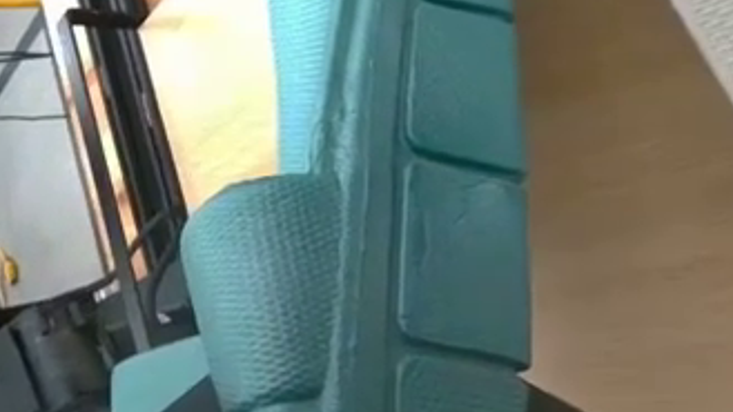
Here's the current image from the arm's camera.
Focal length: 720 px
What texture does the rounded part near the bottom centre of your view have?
A fine, bumpy grid texture
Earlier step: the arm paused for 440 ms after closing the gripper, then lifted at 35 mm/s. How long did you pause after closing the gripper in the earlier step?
440 ms
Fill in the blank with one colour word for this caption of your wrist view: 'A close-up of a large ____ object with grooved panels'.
Teal
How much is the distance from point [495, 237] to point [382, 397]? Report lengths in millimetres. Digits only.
26
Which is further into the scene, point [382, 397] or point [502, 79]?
point [502, 79]
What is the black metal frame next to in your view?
It is next to a bright, light brown surface, to the left of the large teal object.
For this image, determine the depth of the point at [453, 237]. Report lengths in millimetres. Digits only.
90
